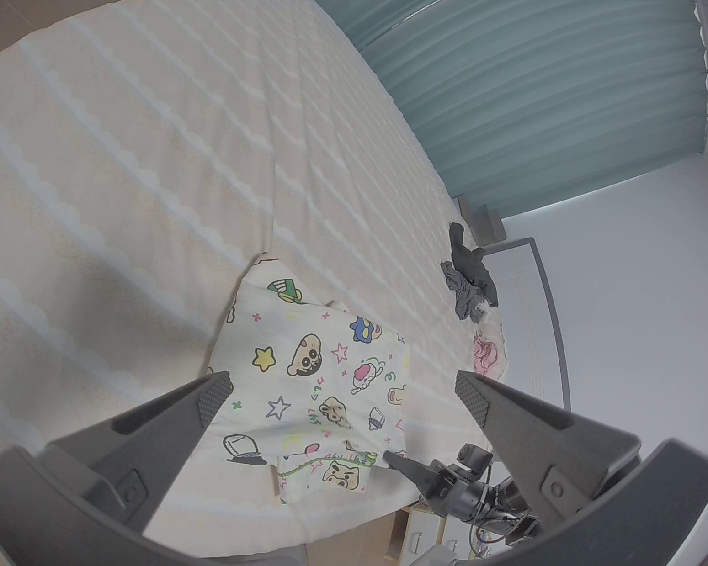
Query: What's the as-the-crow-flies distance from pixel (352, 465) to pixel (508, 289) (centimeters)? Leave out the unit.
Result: 164.6
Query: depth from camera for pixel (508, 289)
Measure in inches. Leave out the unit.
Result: 59.1
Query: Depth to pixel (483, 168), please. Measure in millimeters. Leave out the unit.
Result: 1462
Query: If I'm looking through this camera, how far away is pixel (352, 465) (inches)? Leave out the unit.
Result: 10.9
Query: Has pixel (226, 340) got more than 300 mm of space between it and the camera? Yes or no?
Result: no
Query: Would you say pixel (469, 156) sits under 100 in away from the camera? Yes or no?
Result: yes
